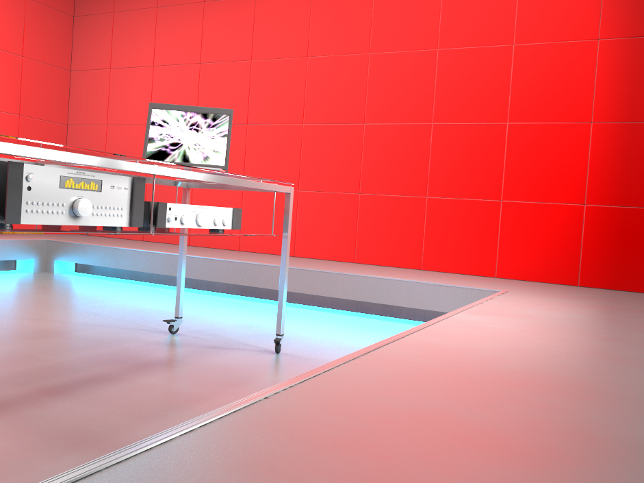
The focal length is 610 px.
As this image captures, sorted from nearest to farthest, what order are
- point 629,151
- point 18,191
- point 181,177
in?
point 18,191 → point 181,177 → point 629,151

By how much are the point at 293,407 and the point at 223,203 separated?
401 centimetres

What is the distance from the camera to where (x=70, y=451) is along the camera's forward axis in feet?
4.49

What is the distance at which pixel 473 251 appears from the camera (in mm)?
3978

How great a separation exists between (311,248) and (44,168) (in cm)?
312

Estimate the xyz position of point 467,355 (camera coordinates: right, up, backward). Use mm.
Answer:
(356, -278, -1480)

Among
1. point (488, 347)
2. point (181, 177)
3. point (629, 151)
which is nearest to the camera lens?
point (488, 347)

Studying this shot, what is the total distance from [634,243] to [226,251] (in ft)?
9.17

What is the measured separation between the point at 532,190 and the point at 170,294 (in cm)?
239

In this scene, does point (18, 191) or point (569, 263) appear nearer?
point (18, 191)

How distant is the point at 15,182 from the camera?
1390mm

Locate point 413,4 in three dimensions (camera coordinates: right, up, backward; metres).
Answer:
(0.63, 1.63, -4.16)

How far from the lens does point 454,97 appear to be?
4032 mm

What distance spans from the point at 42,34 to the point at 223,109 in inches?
148

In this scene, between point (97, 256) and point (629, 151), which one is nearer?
point (629, 151)

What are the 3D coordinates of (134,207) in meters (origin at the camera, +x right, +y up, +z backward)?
(-0.53, 0.10, -1.73)

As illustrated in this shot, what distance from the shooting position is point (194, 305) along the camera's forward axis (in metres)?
3.55

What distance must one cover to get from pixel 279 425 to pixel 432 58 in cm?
363

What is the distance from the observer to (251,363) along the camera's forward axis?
2.27 m

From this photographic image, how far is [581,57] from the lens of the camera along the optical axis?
12.1 feet

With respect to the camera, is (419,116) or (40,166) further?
(419,116)

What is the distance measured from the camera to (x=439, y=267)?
13.4 ft

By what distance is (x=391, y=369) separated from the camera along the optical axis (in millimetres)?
1284
